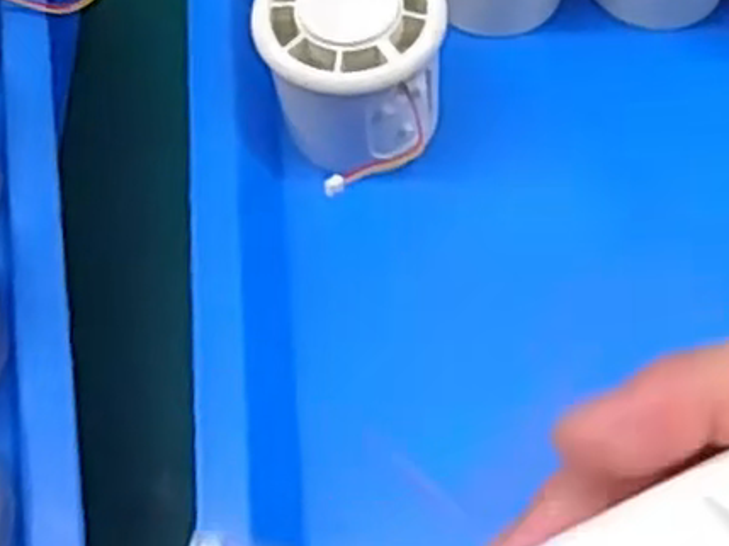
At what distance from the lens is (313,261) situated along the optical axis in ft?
1.207

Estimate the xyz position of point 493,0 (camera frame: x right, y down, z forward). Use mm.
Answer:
(43, -91, 378)

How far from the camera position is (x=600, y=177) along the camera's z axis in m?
0.399

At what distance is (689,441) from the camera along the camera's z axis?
16.9 cm

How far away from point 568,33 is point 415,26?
0.091 metres

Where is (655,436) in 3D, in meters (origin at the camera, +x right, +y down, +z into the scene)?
(0.043, 0.024, 0.170)

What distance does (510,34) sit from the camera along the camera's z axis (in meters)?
0.400

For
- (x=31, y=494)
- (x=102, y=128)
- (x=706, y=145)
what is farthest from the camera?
(x=102, y=128)

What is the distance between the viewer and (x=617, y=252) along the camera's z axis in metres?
0.392

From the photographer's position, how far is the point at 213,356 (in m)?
0.320

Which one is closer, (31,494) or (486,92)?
(31,494)

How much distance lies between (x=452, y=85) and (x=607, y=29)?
6.1cm

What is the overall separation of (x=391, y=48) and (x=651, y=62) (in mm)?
120

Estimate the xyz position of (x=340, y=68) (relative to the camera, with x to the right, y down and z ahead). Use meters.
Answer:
(-0.007, -0.059, 0.332)

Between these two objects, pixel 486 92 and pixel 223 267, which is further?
pixel 486 92

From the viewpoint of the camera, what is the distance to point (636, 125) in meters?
0.401

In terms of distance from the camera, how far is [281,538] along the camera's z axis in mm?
316

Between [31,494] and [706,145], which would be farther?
[706,145]

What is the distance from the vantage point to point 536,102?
15.92 inches

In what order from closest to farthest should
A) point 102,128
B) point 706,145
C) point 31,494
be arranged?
point 31,494, point 706,145, point 102,128

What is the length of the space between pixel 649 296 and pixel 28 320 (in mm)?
197

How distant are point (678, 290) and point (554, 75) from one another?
0.291 feet

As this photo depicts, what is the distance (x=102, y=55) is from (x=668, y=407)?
0.410 metres
